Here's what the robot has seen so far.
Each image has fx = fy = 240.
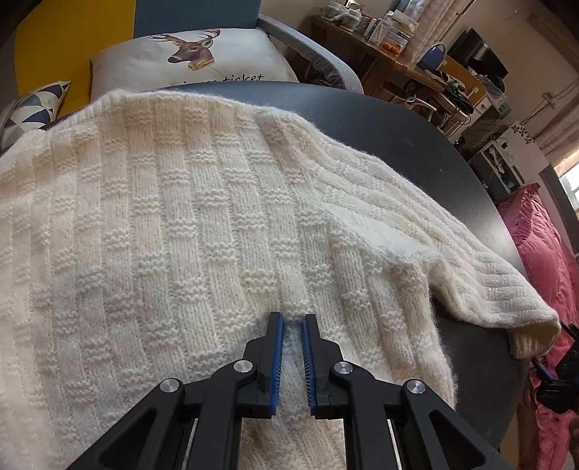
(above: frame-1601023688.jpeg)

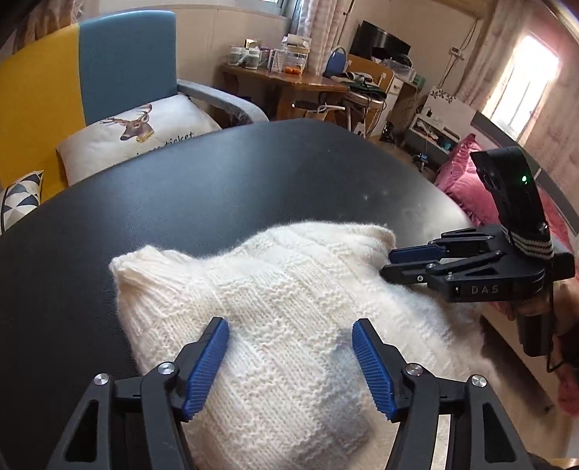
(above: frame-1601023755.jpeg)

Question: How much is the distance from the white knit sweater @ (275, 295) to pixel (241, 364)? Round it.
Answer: around 0.04 metres

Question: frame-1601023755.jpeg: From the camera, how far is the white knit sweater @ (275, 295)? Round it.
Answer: around 0.13 metres

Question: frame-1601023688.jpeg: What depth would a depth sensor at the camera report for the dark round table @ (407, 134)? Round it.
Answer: around 0.31 metres

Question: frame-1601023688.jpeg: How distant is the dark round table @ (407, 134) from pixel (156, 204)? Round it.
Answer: around 0.35 metres

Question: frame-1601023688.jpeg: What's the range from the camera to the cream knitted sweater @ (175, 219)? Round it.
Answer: around 0.13 metres

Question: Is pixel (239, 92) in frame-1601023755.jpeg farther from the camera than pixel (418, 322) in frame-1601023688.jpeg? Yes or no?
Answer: yes

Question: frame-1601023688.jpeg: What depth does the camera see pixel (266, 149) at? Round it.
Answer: around 0.17 metres

